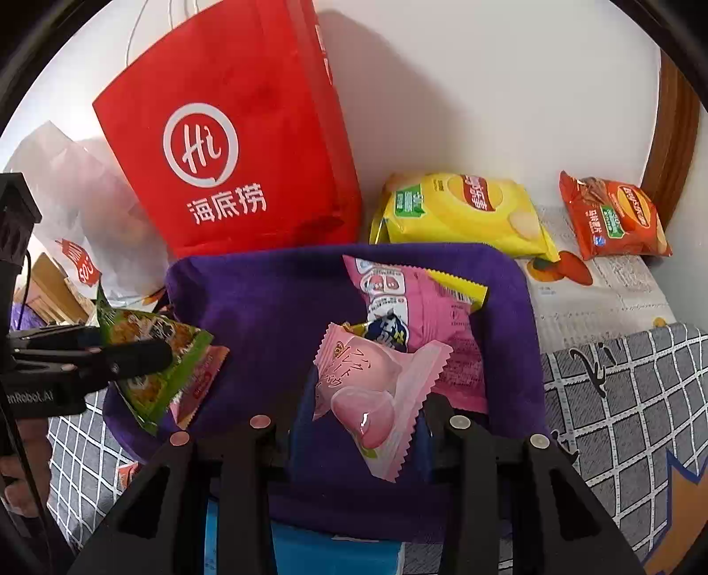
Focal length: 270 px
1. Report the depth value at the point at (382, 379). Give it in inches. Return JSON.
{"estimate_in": 4.2}
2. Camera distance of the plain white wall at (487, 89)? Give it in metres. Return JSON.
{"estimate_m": 0.205}
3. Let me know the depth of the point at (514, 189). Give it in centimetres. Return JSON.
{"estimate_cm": 25.0}
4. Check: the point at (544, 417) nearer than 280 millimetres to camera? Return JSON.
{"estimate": true}
